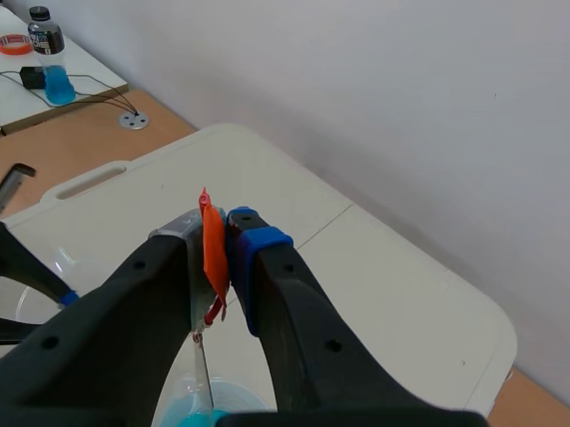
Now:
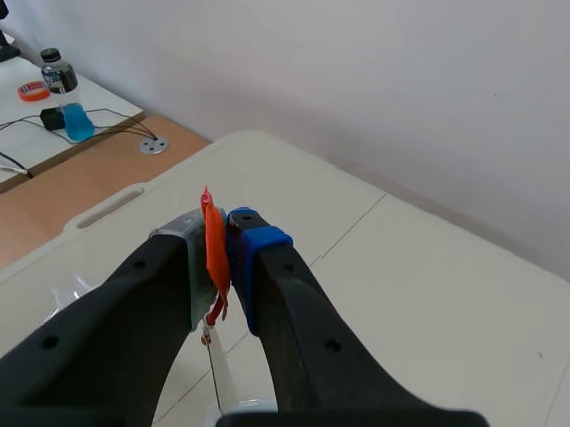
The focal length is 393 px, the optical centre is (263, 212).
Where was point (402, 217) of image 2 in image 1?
[364, 228]
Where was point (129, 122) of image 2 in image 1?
[111, 93]
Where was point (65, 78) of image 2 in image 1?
[52, 39]
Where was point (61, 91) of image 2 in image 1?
[46, 52]
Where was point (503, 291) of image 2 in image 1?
[441, 304]
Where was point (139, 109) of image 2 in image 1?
[123, 81]
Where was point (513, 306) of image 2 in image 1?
[447, 318]
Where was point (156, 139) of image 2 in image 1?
[137, 114]
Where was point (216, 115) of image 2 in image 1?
[201, 101]
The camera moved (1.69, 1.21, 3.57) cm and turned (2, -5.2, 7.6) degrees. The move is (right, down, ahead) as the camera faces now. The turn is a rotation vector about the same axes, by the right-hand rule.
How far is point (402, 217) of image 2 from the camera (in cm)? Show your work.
Match in image 1: (364, 228)
Lens distortion: small
Without the rotation = (364, 228) rotated by (-2, 5.2, -7.6) degrees = (405, 226)
Shift in y = 226 - 217 = 9 px, too small to triangulate
Depth by eye ≈ 51.3 cm
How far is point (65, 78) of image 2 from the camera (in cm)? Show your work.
Match in image 1: (52, 39)
Lens distortion: small
Without the rotation = (52, 39) rotated by (-2, 5.2, -7.6) degrees = (80, 88)
Shift in x = 80 - 65 = 15 px
Pixels from centre = 80 - 263 = -183 px
Depth = (focal length · move right - pixels from centre · move ahead) / shift = (393 · 1.69 - (-183) · 3.57) / 15 = (664.17 - (-653.31)) / 15 = 1317.48 / 15 = 87.8 cm
